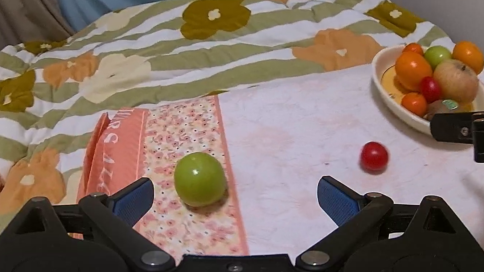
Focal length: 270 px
Which is narrower when measured in real life, the green fruit at (198,177) or the red tomato at (373,154)? -> the red tomato
What horizontal direction, left or right, takes the green fruit at (198,177) to the red tomato at (373,154) in this picture? -> right
